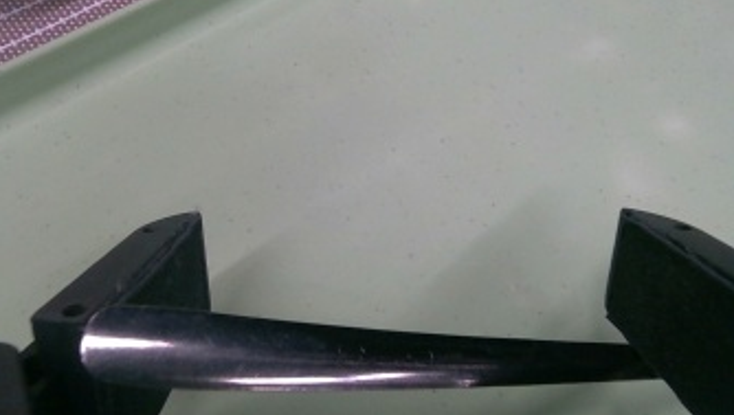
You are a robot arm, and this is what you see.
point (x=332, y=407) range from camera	100 millimetres.
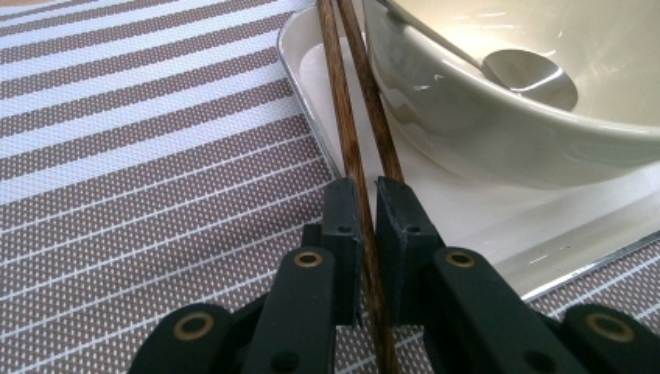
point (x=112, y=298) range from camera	115 millimetres.
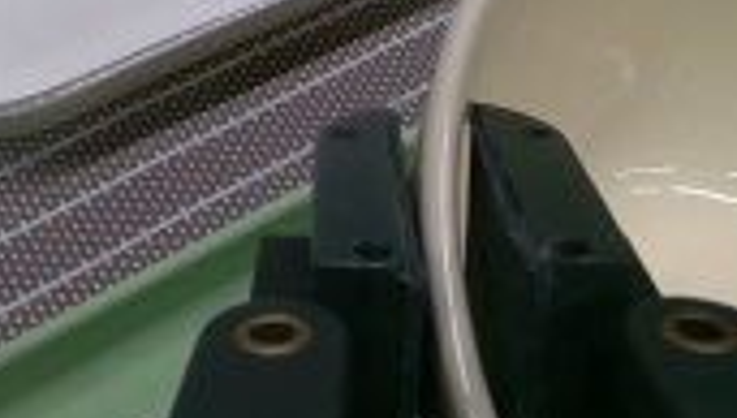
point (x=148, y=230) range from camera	167 millimetres.
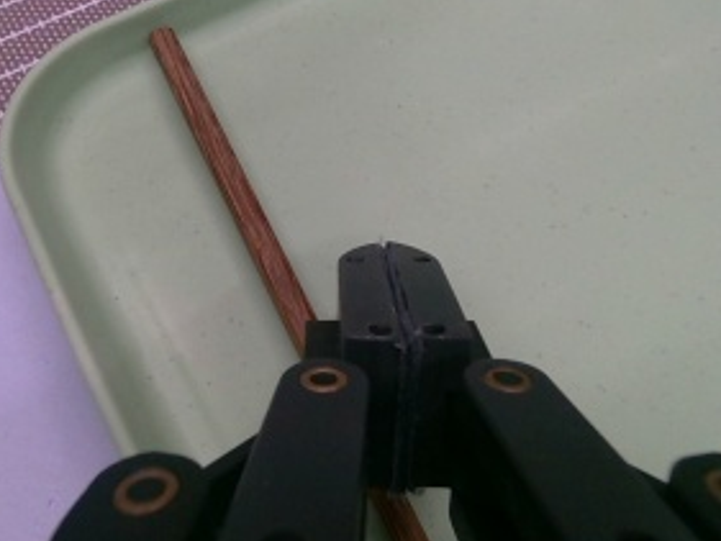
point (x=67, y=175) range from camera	125 millimetres.
